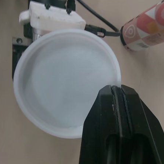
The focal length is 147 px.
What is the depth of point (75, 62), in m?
0.104
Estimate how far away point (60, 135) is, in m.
0.096
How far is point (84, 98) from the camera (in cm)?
10.7
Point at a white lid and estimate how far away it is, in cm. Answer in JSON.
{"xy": [64, 82], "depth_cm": 10.4}
